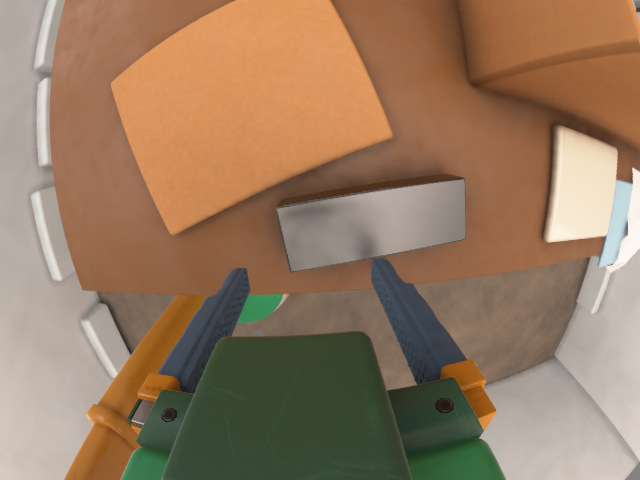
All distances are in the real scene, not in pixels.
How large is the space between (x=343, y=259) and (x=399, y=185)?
0.214ft

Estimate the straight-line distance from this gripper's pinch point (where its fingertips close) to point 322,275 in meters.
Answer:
0.06

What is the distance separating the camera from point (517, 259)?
0.740 feet

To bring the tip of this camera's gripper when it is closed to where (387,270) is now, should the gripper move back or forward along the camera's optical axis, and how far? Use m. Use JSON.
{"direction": "back", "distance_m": 0.022}

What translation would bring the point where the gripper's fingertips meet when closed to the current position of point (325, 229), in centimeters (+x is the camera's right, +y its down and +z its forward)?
(1.0, -3.0, 1.0)

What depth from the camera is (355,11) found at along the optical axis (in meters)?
0.15

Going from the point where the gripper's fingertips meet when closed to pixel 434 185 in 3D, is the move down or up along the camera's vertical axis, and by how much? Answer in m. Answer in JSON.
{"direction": "up", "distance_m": 0.061}

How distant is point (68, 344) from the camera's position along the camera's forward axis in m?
0.80

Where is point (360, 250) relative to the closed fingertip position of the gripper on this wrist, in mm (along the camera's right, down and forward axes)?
(35, -16, 16)

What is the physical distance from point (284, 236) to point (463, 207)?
0.13 m

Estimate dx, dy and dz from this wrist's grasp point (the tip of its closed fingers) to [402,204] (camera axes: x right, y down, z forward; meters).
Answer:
(0.064, -0.047, 0.006)

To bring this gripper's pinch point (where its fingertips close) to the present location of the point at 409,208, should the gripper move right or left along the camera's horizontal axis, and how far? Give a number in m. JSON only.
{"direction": "right", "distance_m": 0.069}

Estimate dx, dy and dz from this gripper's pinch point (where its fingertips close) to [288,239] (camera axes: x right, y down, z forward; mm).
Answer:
(-15, -23, 11)

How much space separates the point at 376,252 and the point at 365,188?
0.152ft

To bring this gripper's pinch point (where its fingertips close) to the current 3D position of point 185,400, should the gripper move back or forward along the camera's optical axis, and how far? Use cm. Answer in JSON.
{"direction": "back", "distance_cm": 11.4}

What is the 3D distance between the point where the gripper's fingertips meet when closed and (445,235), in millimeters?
106

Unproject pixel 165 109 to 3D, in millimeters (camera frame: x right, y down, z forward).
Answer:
(-122, -103, 162)

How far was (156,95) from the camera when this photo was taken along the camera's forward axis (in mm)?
157

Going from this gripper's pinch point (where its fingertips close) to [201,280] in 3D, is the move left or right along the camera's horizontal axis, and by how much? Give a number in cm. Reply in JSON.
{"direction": "left", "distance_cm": 10.2}

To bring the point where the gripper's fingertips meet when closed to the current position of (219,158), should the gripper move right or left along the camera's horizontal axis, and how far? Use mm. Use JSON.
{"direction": "left", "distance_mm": 69}
